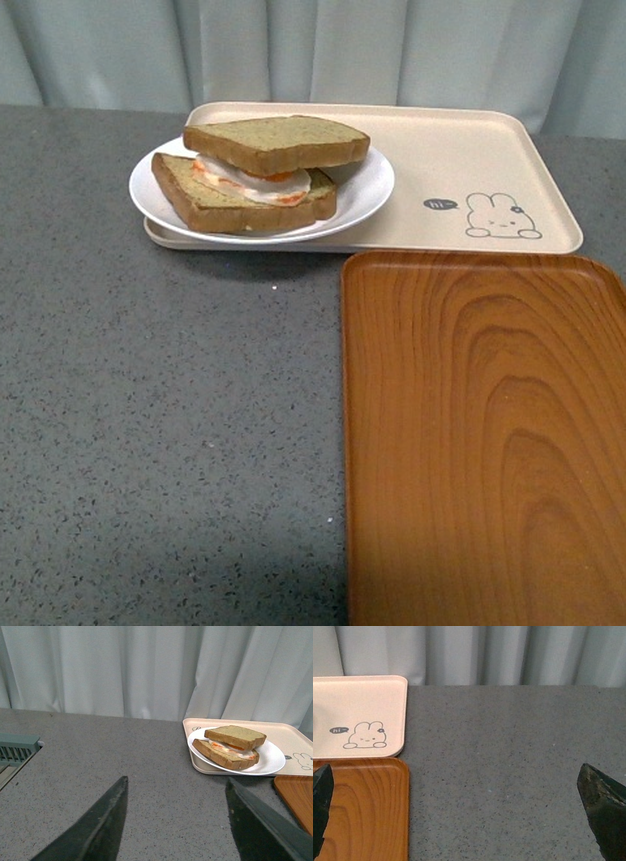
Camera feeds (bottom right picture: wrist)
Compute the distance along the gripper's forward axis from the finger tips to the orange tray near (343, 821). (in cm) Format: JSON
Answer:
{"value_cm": 15.8}
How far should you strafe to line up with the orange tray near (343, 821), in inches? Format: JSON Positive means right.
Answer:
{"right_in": -4.2}
